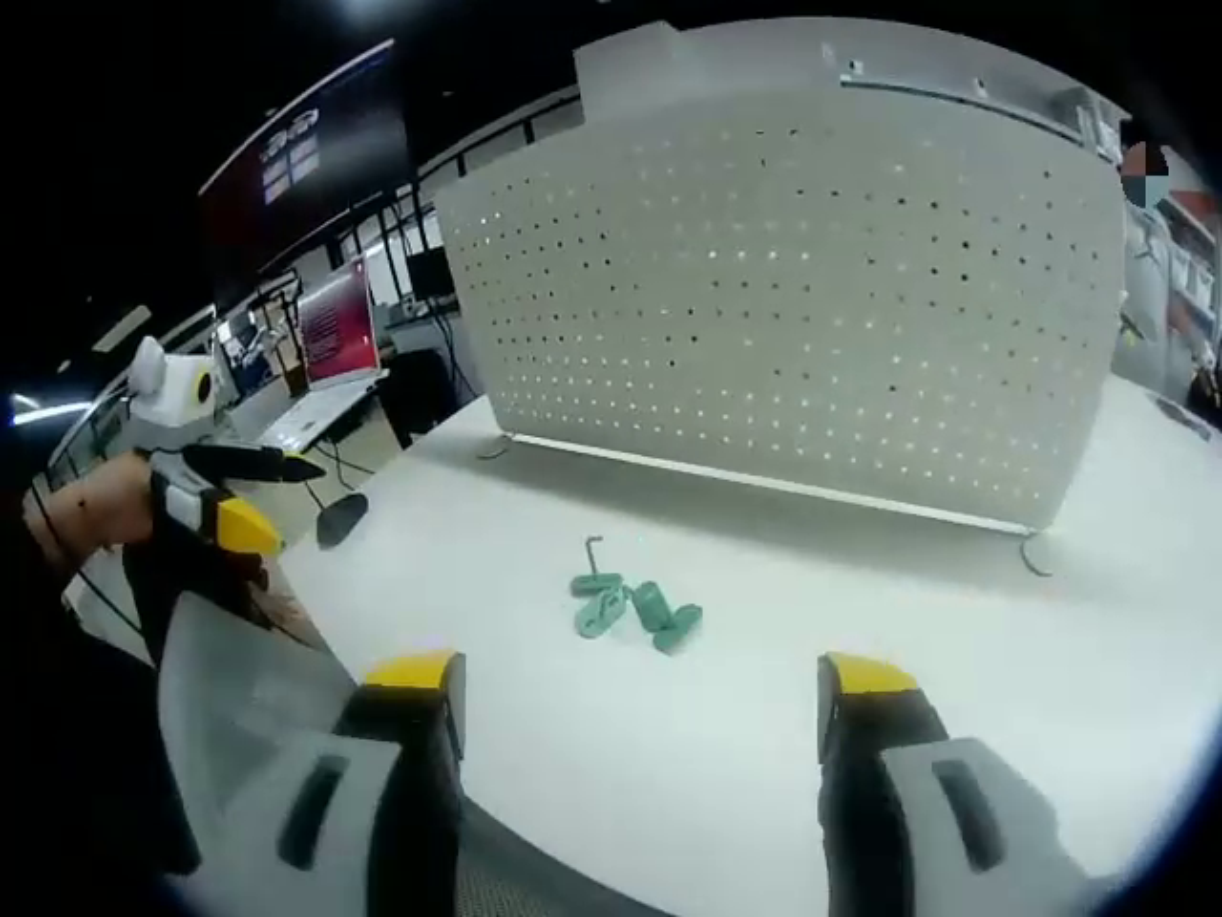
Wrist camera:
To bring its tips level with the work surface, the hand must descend 147 mm.
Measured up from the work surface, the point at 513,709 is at 0 mm.
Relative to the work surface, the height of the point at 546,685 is 0 mm.
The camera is 266 mm above the work surface.
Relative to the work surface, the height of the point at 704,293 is 197 mm.
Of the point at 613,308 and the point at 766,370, the point at 613,308 is higher.
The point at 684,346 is 147 mm above the work surface.
